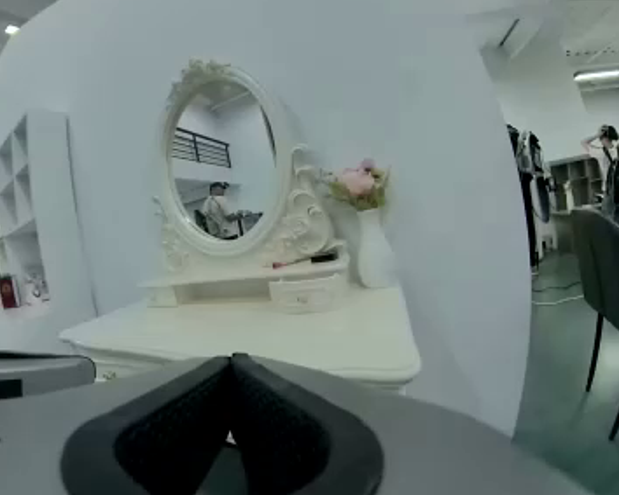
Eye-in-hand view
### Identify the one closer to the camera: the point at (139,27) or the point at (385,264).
the point at (385,264)

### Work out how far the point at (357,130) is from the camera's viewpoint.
75.2 centimeters

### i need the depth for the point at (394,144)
74.1 centimeters

